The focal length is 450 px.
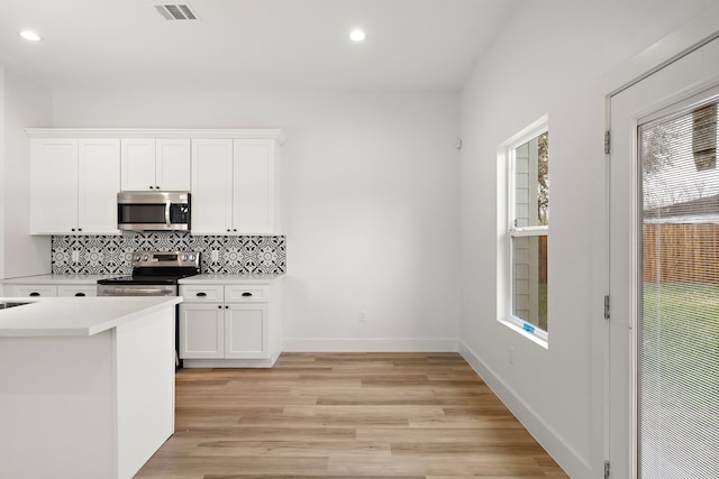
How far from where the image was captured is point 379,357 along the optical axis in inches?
189

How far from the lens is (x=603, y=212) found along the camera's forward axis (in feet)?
6.74

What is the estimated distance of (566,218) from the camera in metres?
2.45

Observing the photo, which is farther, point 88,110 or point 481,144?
point 88,110

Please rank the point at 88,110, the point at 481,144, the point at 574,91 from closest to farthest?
the point at 574,91 → the point at 481,144 → the point at 88,110

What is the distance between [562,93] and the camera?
8.19ft

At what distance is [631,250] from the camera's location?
73.7 inches

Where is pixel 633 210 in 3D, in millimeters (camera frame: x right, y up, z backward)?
(1130, 121, -1865)

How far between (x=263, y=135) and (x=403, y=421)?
3.04m

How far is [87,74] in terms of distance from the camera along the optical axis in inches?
179

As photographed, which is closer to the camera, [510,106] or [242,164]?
[510,106]

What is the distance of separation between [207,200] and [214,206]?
10cm

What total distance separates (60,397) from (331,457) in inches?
57.1

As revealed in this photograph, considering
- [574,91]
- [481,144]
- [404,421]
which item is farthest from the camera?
[481,144]

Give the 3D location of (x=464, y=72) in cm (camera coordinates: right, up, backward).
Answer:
(103, 165, -444)

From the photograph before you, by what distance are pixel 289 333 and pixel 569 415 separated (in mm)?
3230

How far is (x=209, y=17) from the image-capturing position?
11.1 ft

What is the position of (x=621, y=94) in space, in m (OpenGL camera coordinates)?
(1.13, 0.63, -1.95)

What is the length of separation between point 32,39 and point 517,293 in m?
4.46

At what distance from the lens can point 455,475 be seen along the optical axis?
241 centimetres

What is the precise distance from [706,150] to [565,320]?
1.21 m

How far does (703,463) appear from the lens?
5.02 feet
